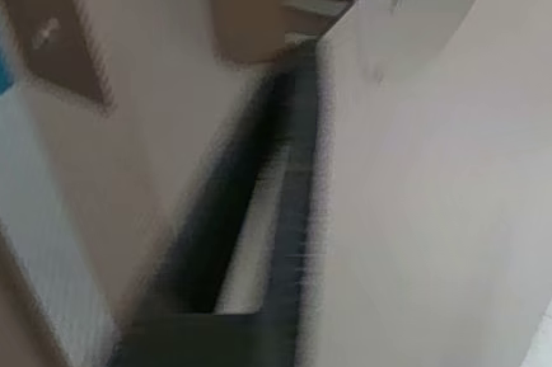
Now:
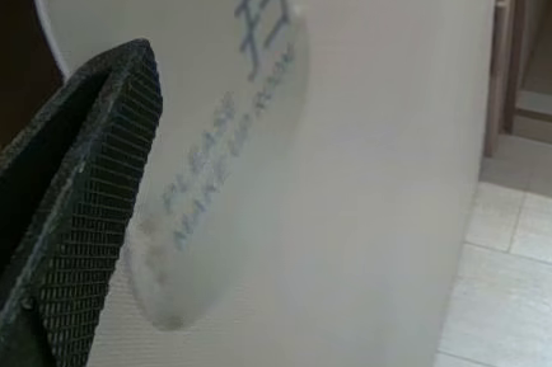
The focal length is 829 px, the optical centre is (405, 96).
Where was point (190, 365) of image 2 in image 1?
[339, 219]
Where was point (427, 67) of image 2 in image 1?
out of view
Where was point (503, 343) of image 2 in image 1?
out of view
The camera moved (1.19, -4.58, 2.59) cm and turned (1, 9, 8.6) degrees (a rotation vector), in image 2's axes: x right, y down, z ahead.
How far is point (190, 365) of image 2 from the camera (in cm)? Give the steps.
Match in image 1: (339, 219)
Lens distortion: small
Without the rotation = (339, 219) rotated by (-1, -9, -8.6) degrees = (226, 256)
Shift in y = 256 - 365 = -109 px
Pixels from centre = 256 - 96 = 160 px
Depth = (focal length * move down - pixels from centre * move ahead) / shift = (829 * (-4.58) - 160 * 2.59) / (-109) = (-3796.82 - 414.4) / (-109) = -4211.22 / (-109) = 38.6 cm
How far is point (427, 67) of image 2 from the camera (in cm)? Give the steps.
Match in image 1: out of view, so can't triangulate
Estimated depth ~ 81.5 cm
